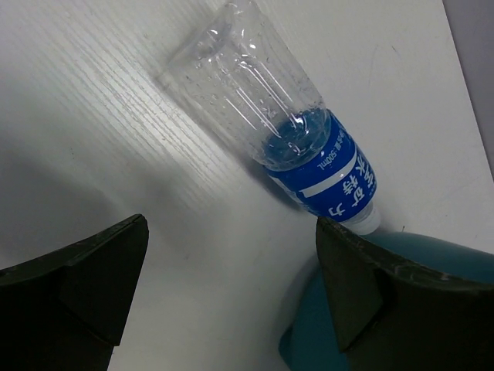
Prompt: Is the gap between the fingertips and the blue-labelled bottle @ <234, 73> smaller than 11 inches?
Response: Yes

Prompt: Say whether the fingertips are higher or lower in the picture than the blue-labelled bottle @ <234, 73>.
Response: Lower

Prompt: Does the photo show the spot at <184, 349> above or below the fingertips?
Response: Below

